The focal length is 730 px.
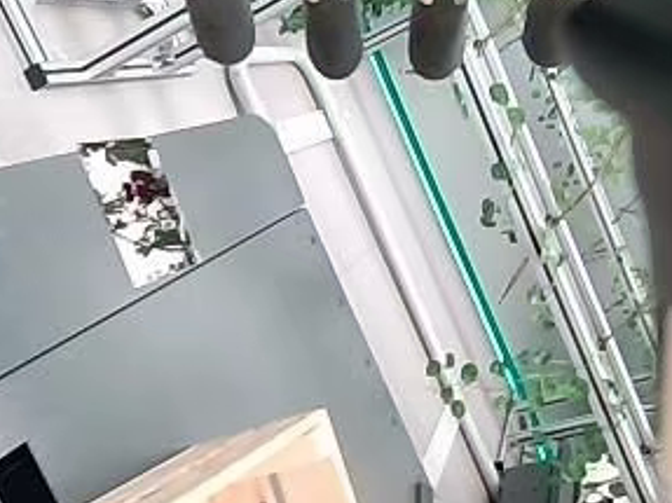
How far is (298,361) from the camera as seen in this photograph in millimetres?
865

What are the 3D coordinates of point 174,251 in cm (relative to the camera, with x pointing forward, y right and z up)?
(72.6, -15.5, -0.1)

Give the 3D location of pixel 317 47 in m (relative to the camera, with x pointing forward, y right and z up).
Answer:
(0.188, -0.004, 0.051)

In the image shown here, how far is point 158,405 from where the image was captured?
0.63 meters

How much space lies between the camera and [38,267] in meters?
0.58

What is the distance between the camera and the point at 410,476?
1.00 metres

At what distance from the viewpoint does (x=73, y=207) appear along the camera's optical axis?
0.63 m

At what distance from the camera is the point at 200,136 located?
84.2cm

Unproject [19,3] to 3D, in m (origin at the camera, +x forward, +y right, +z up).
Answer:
(1.297, -0.520, 0.410)

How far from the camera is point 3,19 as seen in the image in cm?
127.7

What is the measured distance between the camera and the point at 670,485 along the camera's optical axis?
0.268 feet

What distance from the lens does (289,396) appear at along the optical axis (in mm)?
822
